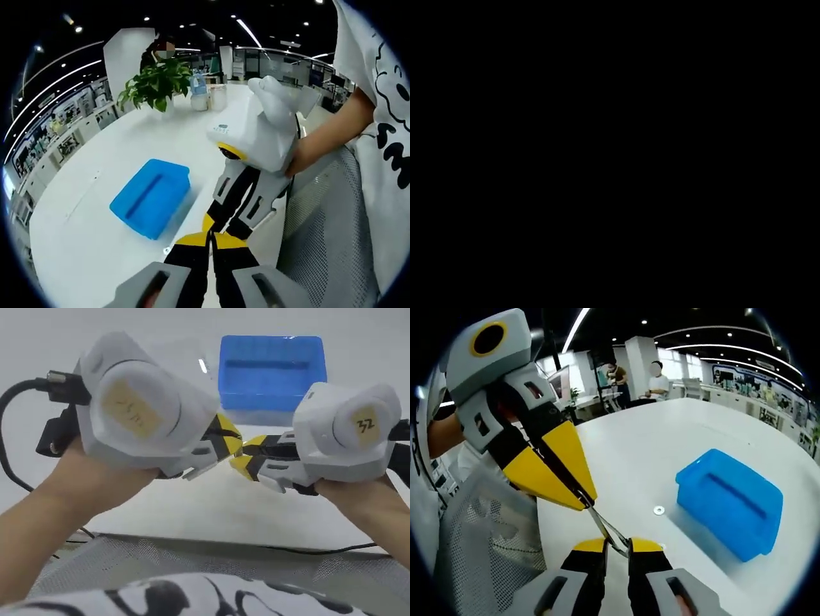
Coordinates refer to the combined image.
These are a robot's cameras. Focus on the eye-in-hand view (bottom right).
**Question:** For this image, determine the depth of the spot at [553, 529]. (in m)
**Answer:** Depth: 0.196 m.

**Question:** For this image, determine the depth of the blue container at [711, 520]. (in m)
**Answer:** Depth: 0.133 m.

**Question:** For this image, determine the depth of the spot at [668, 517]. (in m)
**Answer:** Depth: 0.179 m.

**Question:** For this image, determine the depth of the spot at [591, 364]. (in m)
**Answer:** Depth: 1.498 m.

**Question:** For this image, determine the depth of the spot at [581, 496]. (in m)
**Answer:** Depth: 0.069 m.

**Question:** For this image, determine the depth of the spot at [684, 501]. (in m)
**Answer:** Depth: 0.172 m.

